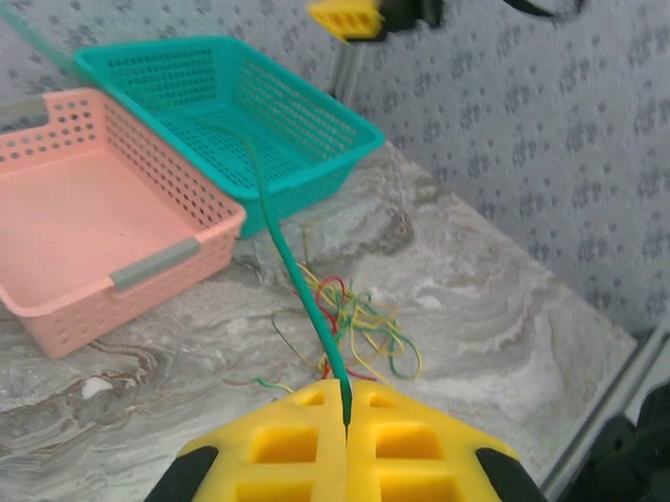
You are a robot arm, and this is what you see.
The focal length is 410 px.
depth reading for the spot at pixel (452, 372): 44.5 cm
relative depth the spot at pixel (540, 438) wrt the spot at pixel (268, 449): 34.2 cm
farther of the spot at pixel (109, 254) and the spot at pixel (332, 204): the spot at pixel (332, 204)
farther of the spot at pixel (179, 47) and the spot at pixel (522, 246): the spot at pixel (522, 246)
